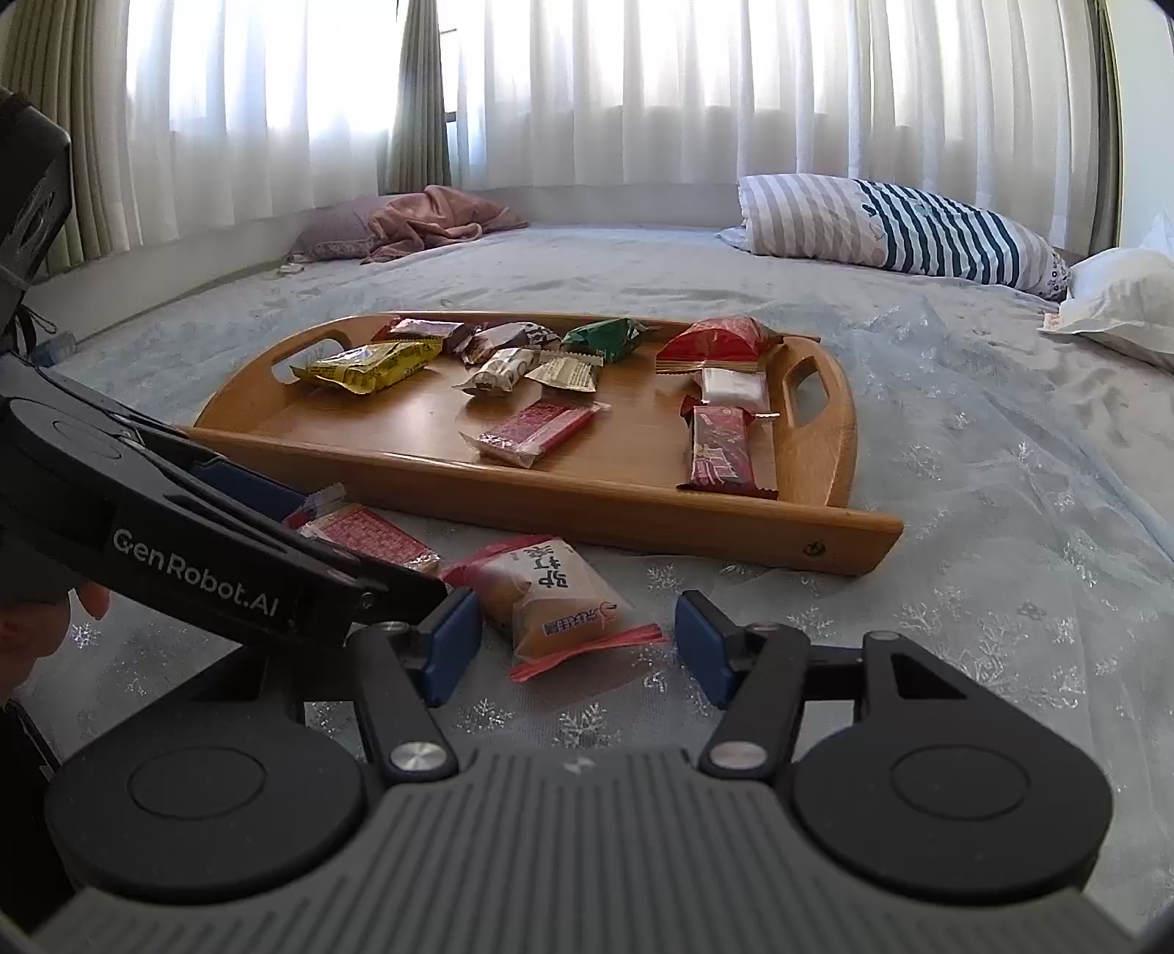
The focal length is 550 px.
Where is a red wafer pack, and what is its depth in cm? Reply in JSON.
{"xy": [715, 343], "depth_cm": 31.6}
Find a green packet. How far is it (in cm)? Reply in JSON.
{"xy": [609, 339], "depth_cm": 36.2}
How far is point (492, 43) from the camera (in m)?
1.42
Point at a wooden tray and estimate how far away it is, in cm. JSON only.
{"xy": [263, 422], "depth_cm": 30.5}
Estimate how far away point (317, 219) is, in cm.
129.6
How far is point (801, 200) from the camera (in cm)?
106.2
